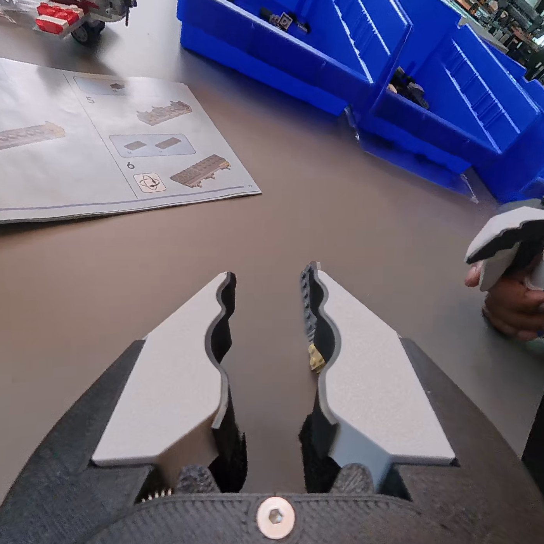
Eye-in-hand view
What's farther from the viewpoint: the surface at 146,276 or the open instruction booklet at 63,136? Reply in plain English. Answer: The open instruction booklet at 63,136, by depth.
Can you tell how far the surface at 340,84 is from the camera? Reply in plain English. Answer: Around 0.356 m.
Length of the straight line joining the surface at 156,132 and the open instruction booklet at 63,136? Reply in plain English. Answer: ~0.062 m
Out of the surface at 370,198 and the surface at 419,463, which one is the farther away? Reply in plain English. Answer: The surface at 370,198 is farther.
